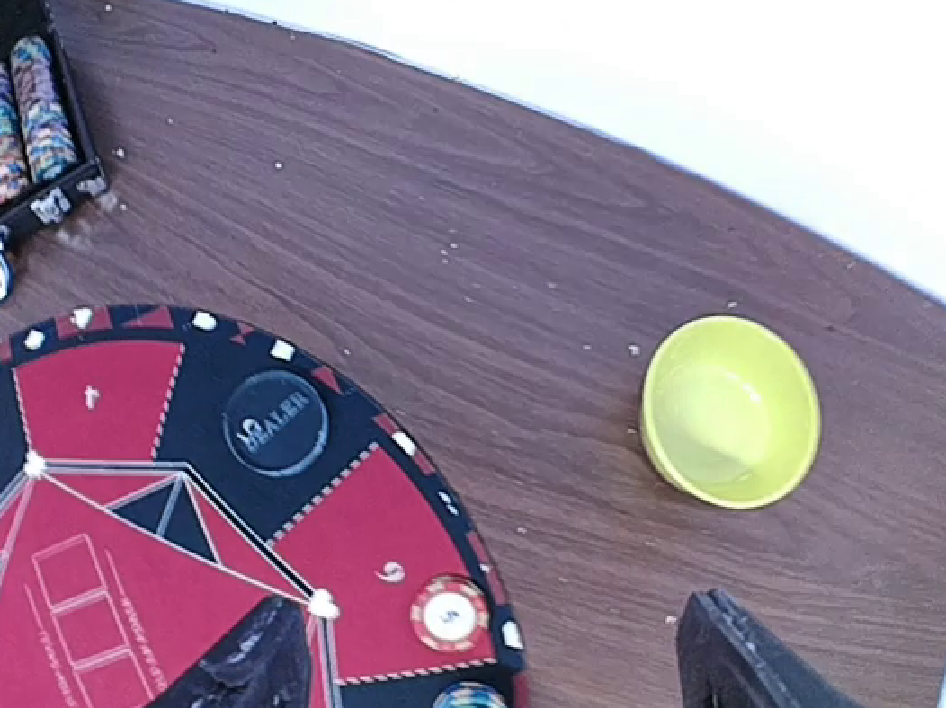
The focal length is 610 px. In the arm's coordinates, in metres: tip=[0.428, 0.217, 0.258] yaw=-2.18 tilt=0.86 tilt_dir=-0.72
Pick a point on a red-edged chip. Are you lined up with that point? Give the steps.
Red-edged chip: at (450, 611)
Where the gripper would land, going straight down: (442, 593)
Offset right in the image ≈ 0.004 m
Offset up in the image ≈ -0.011 m
Image right, in the arm's axes = (cos(yaw), sin(yaw)) = (cos(-2.18), sin(-2.18)) = (-0.572, -0.820)
Image up, in the arm's axes = (-sin(yaw), cos(yaw)) = (0.820, -0.572)
Move = offset right · image right + offset up · image up = 0.004 · (-0.572, -0.820) + (-0.011) · (0.820, -0.572) = (-0.011, 0.003) m
Goal = tip + move = (0.428, 0.217) + (-0.011, 0.003) = (0.417, 0.220) m
Length of the move = √((-0.011)² + 0.003²) = 0.011 m
Lined up (within 0.02 m)? 0.011 < 0.02, so yes
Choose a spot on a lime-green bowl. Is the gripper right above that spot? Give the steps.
Lime-green bowl: at (731, 407)
Where the gripper would land, going straight down: (442, 593)
Offset right in the image ≈ 0.181 m
Offset up in the image ≈ 0.104 m
Image right, in the arm's axes = (cos(yaw), sin(yaw)) = (cos(-2.18), sin(-2.18)) = (-0.572, -0.820)
Image up, in the arm's axes = (-sin(yaw), cos(yaw)) = (0.820, -0.572)
Move = offset right · image right + offset up · image up = 0.181 · (-0.572, -0.820) + 0.104 · (0.820, -0.572) = (-0.018, -0.208) m
Goal = tip + move = (0.428, 0.217) + (-0.018, -0.208) = (0.410, 0.009) m
Length of the move = √((-0.018)² + (-0.208)²) = 0.209 m
Lined up (within 0.02 m)? 0.209 ≥ 0.02, so no
